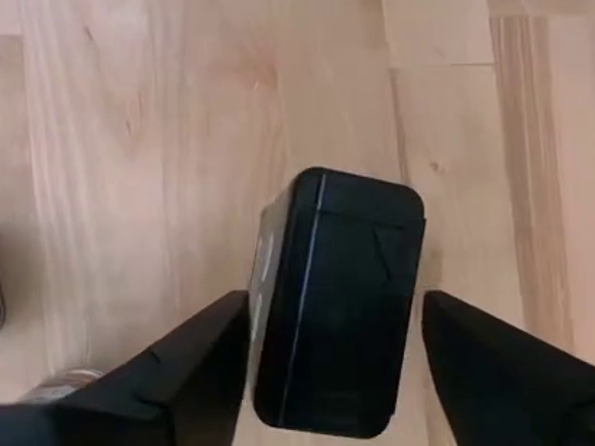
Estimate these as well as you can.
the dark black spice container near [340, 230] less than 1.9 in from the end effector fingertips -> yes
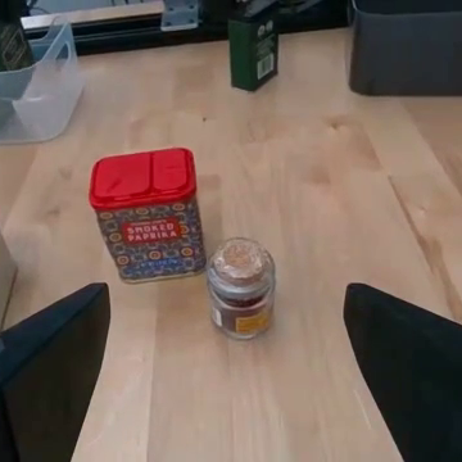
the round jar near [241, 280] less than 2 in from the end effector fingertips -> no
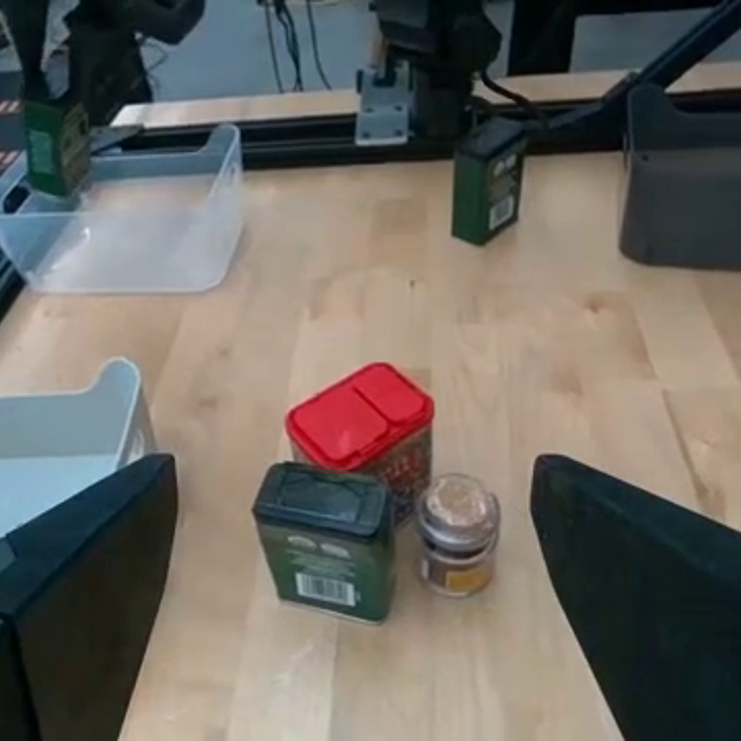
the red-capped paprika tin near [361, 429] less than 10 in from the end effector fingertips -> yes
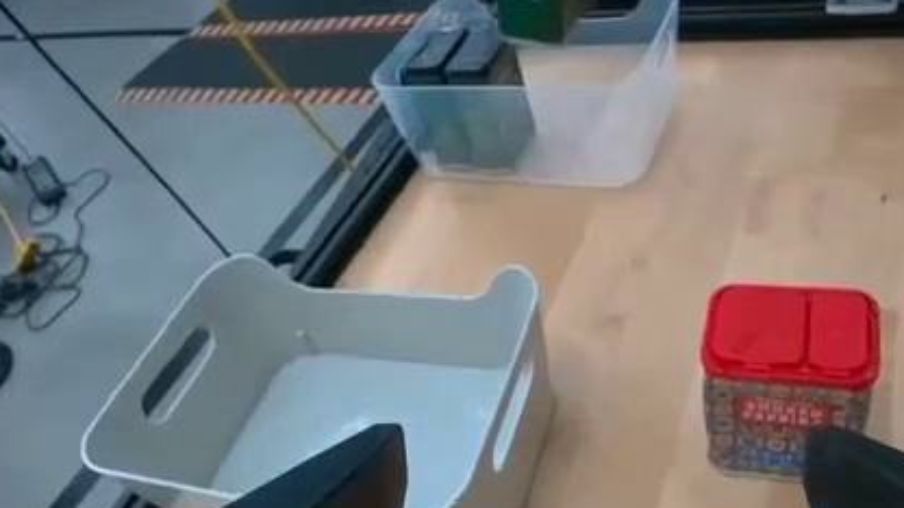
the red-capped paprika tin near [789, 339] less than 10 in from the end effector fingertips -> yes
